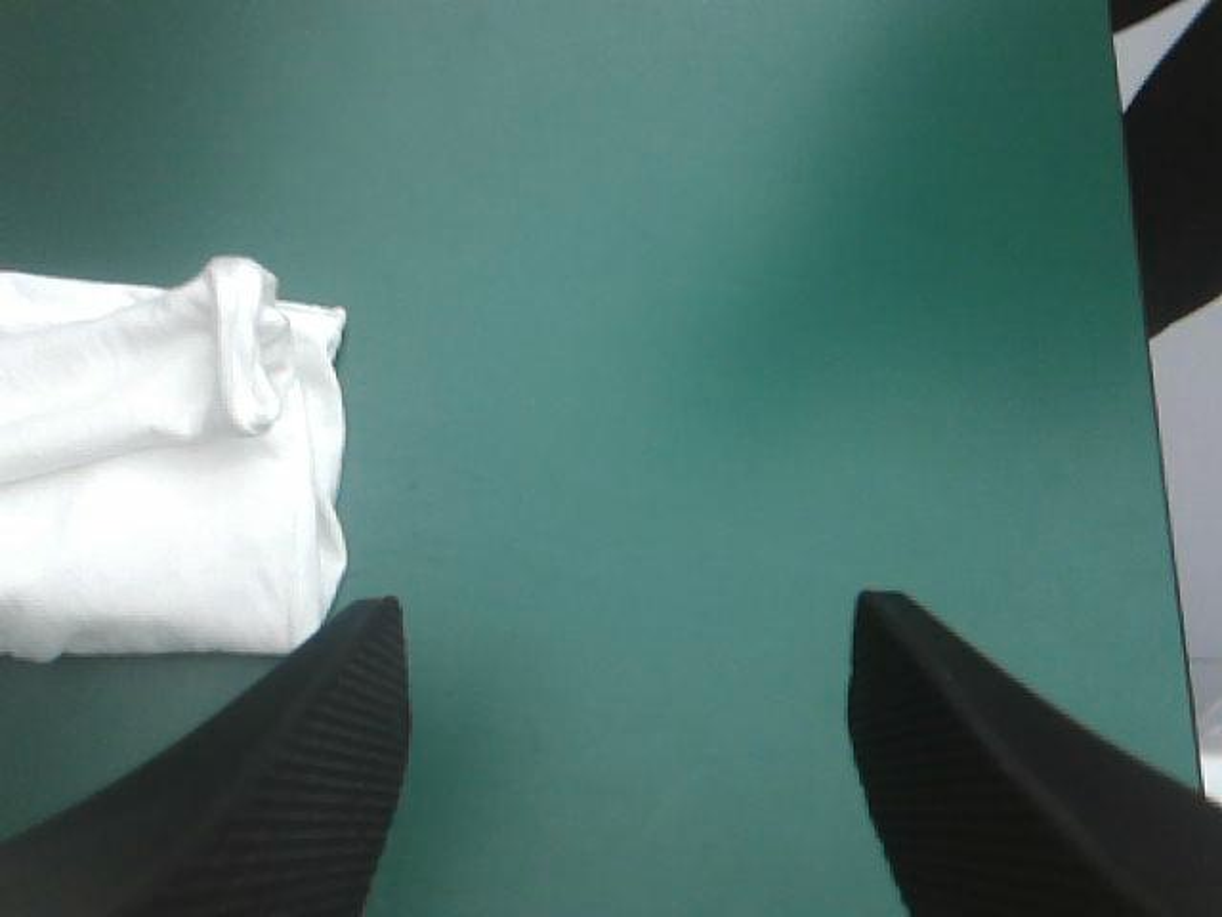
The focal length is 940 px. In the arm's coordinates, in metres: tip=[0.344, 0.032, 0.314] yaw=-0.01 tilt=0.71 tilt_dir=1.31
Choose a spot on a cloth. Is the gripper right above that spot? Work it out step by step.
Cloth: at (172, 419)
Where the gripper would land: (467, 704)
Offset right in the picture ~ -0.114 m
Offset up in the picture ~ 0.096 m
Picture right, in the arm's axes = (cos(yaw), sin(yaw)) = (cos(-0.01), sin(-0.01)) = (1.000, -0.010)
Picture up, in the arm's axes = (-sin(yaw), cos(yaw)) = (0.010, 1.000)
Move = offset right * picture right + offset up * picture up = -0.114 * (1.000, -0.010) + 0.096 * (0.010, 1.000) = (-0.113, 0.097) m
Goal = tip + move = (0.344, 0.032) + (-0.113, 0.097) = (0.231, 0.129) m
Distance to move = sqrt((-0.113)**2 + 0.097**2) = 0.149 m
Lined up (within 0.02 m)? 0.149 >= 0.02, so no
